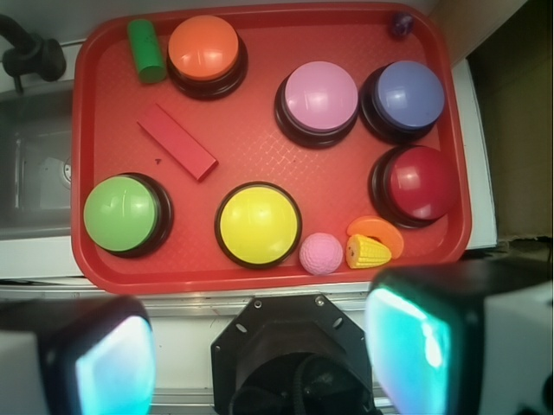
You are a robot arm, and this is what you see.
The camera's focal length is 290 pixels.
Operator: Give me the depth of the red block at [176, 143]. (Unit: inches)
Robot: about 11.8 in
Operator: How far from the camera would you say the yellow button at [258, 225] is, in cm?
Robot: about 26.7 cm
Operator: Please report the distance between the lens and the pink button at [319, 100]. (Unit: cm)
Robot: about 27.8 cm
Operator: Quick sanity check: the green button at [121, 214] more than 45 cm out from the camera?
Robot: no
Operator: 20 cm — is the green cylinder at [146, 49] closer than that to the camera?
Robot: no
